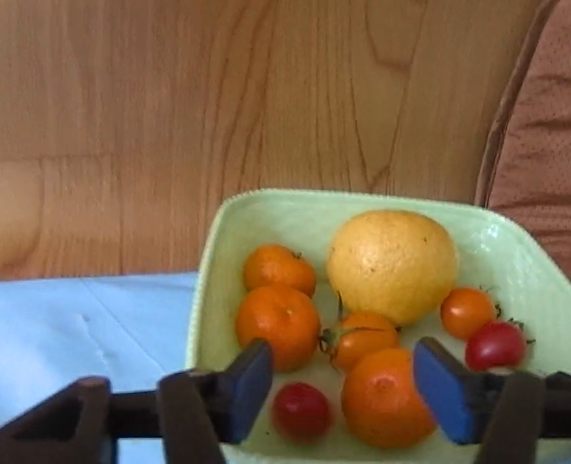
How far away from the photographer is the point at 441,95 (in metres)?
0.291

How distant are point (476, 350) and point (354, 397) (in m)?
0.072

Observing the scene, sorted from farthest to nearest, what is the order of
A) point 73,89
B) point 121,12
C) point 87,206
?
point 87,206
point 73,89
point 121,12

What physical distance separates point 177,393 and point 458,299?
0.567 feet

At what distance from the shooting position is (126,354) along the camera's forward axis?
21.2 cm

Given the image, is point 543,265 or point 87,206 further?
point 87,206

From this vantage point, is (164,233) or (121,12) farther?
(164,233)

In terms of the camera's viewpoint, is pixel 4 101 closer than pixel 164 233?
Yes

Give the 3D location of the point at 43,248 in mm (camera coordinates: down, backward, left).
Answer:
(10, -266, 146)

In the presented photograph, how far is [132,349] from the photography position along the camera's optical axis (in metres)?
0.216

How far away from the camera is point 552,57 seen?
0.270 metres

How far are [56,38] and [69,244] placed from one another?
11.9 centimetres

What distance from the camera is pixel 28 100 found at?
0.238 m

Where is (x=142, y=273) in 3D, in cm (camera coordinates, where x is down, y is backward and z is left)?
(2.4, -27.5, 8.4)

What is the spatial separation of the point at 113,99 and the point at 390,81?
0.163 meters

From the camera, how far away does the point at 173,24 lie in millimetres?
231

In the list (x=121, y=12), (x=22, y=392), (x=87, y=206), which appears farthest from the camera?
(x=87, y=206)

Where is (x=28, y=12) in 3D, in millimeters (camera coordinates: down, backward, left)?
(-111, -206, 136)

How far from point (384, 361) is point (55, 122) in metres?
0.217

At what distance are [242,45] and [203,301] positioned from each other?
14.4cm

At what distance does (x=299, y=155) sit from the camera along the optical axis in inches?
11.79

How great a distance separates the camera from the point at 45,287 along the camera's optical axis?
9.59 inches

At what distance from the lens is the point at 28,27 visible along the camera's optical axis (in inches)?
8.35
